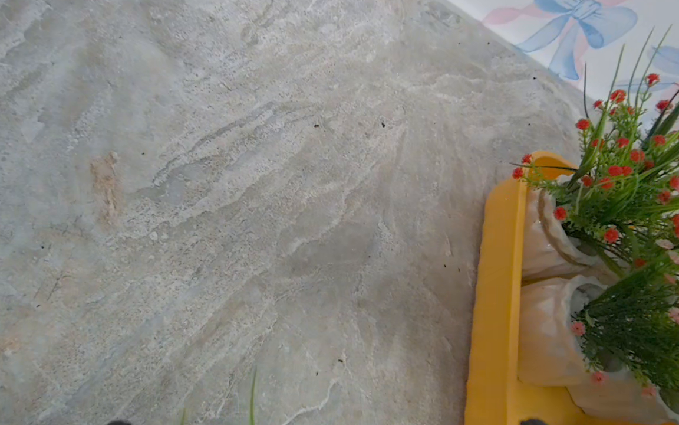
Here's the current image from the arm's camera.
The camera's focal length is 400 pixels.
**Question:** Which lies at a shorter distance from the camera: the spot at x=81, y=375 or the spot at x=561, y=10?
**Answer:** That would be the spot at x=81, y=375.

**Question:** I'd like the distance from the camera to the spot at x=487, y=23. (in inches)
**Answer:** Maybe 23.3 inches.

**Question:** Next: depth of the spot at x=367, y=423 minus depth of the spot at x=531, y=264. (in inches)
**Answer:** My estimate is -3.1 inches.

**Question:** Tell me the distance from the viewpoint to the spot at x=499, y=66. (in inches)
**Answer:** Close to 21.7 inches.

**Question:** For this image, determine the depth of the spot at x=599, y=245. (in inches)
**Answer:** Looks like 14.5 inches.

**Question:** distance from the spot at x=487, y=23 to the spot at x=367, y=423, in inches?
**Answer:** approx 21.1 inches

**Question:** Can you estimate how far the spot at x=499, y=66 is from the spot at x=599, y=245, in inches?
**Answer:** Roughly 11.2 inches in a straight line.

